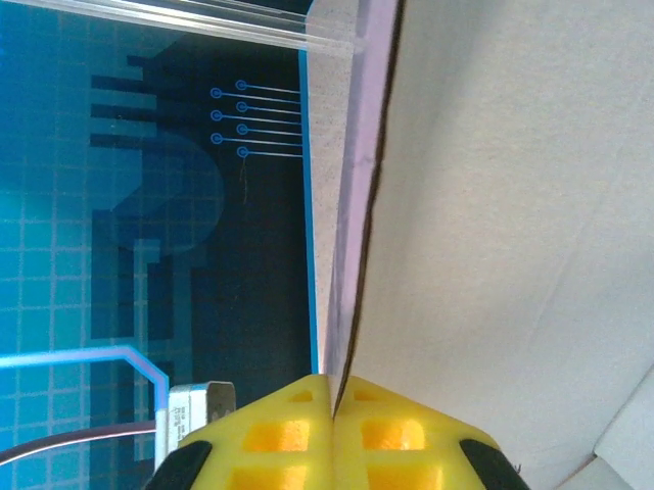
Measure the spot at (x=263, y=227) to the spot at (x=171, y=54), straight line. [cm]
29.6 cm.
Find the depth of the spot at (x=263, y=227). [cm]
62.0 cm.
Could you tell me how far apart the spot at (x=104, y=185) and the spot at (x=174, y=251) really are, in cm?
13.0 cm.
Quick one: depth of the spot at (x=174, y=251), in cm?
57.1 cm.
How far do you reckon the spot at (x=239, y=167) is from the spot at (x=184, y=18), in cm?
23.6 cm.
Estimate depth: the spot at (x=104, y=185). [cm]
55.0 cm.
